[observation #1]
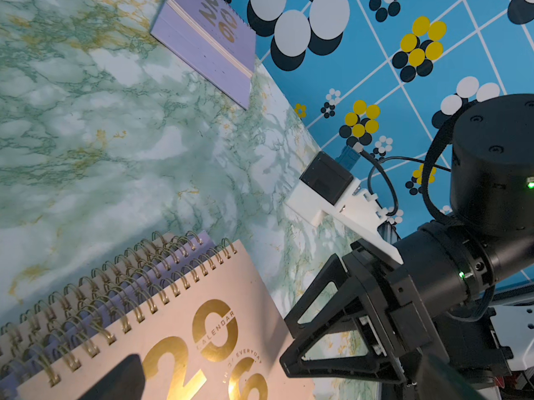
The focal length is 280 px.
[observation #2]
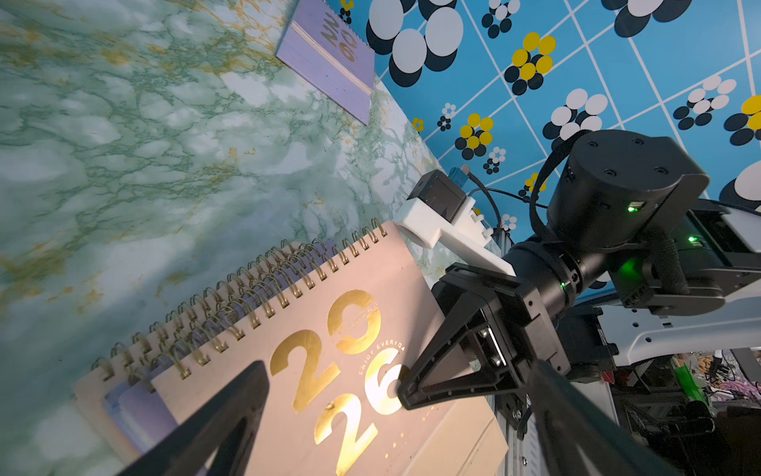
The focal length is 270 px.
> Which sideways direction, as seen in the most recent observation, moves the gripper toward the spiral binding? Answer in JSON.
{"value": "left"}
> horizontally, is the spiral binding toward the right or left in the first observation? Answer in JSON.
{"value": "left"}
